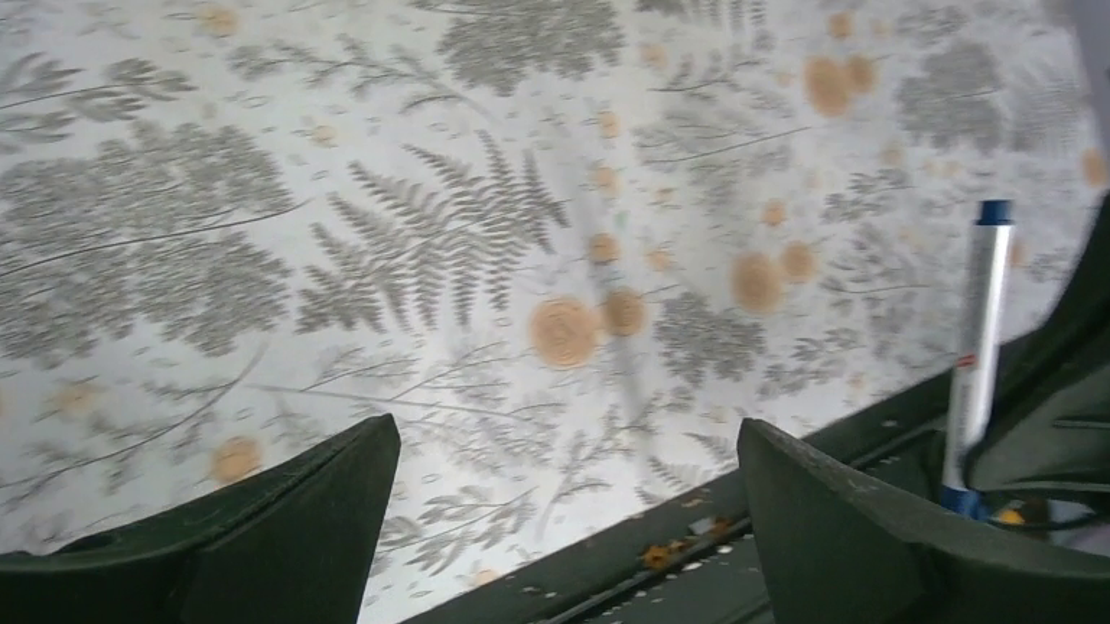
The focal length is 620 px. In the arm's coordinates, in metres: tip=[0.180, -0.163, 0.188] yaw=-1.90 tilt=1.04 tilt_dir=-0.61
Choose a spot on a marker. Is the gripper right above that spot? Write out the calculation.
Marker: pixel (973, 383)
Spot straight below the gripper: (415, 424)
Gap right in the image: about 0.146 m
Gap up in the image: about 0.015 m
Image right, in the arm's axes = (cos(yaw), sin(yaw)) = (cos(-1.90), sin(-1.90)) = (-0.323, -0.946)
Image up, in the arm's axes = (-sin(yaw), cos(yaw)) = (0.946, -0.323)
Move = gap right * image right + gap up * image up = 0.146 * (-0.323, -0.946) + 0.015 * (0.946, -0.323) = (-0.033, -0.143) m
Target = tip + move = (0.180, -0.163) + (-0.033, -0.143) = (0.147, -0.306) m
Length of the move = sqrt((-0.033)^2 + (-0.143)^2) = 0.147 m
Lined up (within 0.02 m)? 0.147 >= 0.02, so no
